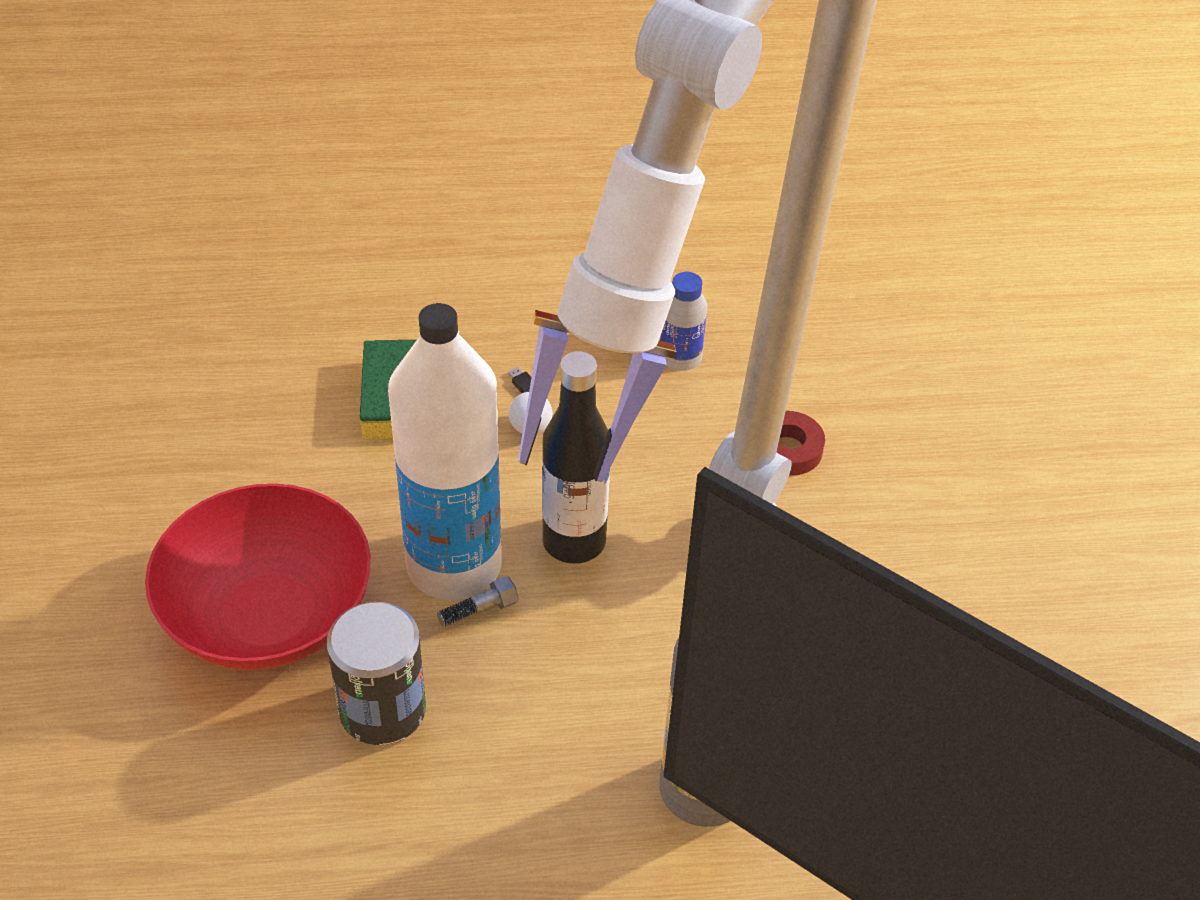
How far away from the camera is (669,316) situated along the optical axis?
1.599 meters

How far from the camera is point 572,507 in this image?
1416 mm

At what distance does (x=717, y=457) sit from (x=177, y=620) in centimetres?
49.3

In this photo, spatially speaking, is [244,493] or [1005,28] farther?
[1005,28]

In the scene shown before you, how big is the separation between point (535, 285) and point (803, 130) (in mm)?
597

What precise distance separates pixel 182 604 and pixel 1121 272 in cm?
106.4

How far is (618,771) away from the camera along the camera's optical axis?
1.333 meters

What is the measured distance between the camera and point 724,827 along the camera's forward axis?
130.1cm

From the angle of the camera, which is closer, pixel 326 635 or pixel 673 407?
pixel 326 635

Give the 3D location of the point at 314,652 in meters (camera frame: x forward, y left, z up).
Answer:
(1.357, 0.242, -0.172)

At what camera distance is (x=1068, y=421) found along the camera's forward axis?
1.614 m

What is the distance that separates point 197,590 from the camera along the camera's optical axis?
1426 millimetres

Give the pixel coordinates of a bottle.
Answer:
(447, 460)

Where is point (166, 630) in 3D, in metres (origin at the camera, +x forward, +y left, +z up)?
(1.337, 0.363, -0.151)

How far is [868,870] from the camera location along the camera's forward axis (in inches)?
42.90

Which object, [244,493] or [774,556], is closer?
[774,556]

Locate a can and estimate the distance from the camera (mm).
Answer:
[377,672], 1262 mm

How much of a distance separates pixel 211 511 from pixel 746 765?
23.01 inches

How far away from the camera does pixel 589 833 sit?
4.245 ft
